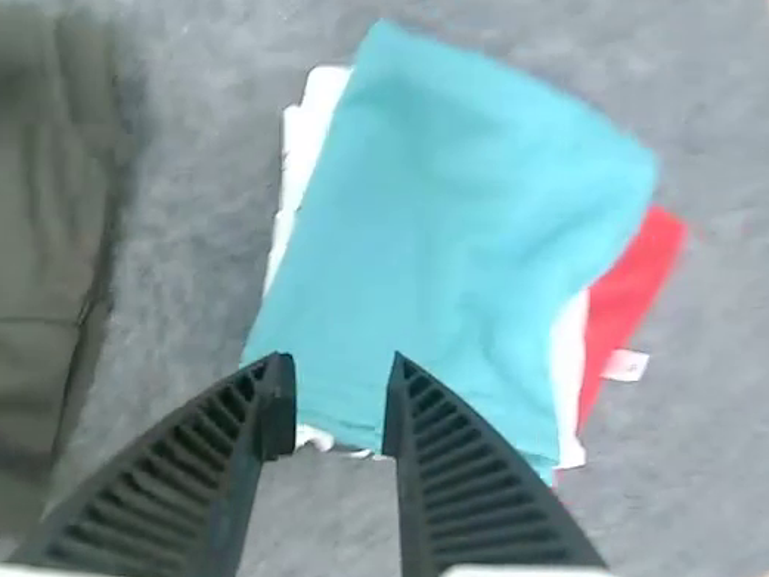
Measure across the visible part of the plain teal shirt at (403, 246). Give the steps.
Real size ≈ 11.8 cm
Edges: (300, 208), (565, 305)
Apparent size = √((565 - 300)² + (305 - 208)²) = 282 px
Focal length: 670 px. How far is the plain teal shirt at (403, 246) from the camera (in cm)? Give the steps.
Distance = focal length × real size / apparent size = 670 × 11.8 / 282 = 28.0 cm
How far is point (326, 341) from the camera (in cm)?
26.4
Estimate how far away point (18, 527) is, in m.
0.267
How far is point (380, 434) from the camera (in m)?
0.266
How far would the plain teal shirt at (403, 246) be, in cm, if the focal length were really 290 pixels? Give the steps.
Distance = focal length × real size / apparent size = 290 × 11.8 / 282 = 12.1 cm
